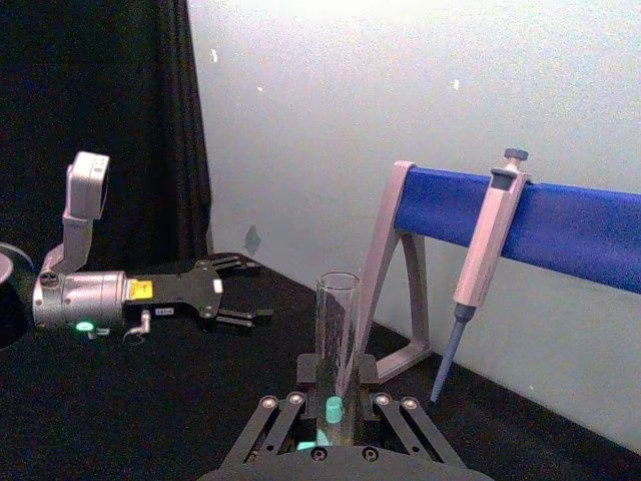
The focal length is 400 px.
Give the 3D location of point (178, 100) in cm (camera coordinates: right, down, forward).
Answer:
(-33.9, -34.1, 95.6)

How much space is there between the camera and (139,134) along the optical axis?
962mm

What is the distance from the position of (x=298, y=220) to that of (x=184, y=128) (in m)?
0.43

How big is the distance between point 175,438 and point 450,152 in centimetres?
45.4

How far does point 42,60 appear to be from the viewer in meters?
0.81

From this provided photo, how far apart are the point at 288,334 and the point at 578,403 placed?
376mm

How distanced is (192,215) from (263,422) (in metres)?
0.97

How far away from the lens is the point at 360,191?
63.7 centimetres

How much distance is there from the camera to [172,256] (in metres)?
1.08

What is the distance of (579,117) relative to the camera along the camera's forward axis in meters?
0.39

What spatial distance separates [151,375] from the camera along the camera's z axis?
0.49m

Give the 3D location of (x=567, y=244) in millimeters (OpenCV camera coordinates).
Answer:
(196, 3, 307)

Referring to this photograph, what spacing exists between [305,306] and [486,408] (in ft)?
1.10

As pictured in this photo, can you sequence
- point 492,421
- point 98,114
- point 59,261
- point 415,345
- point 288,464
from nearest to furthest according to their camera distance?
1. point 288,464
2. point 59,261
3. point 492,421
4. point 415,345
5. point 98,114

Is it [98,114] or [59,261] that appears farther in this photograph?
[98,114]

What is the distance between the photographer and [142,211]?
3.310ft

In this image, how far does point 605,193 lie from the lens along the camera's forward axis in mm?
294

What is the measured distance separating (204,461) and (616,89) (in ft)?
1.70

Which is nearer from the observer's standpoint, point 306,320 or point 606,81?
point 606,81

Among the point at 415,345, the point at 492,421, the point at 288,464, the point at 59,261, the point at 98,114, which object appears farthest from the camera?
the point at 98,114

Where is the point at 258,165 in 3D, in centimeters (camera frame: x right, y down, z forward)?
(-12.6, -16.0, 84.5)

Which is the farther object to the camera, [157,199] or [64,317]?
[157,199]

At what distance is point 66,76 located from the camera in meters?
0.84
